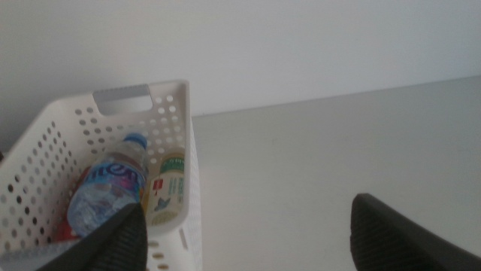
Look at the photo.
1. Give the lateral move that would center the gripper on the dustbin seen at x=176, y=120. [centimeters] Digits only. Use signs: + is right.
-9.4
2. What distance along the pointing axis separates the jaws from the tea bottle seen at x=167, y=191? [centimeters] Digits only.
23.6
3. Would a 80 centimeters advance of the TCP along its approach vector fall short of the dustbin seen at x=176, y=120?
no
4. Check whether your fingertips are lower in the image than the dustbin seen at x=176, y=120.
yes
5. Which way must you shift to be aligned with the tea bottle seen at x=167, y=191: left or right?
left
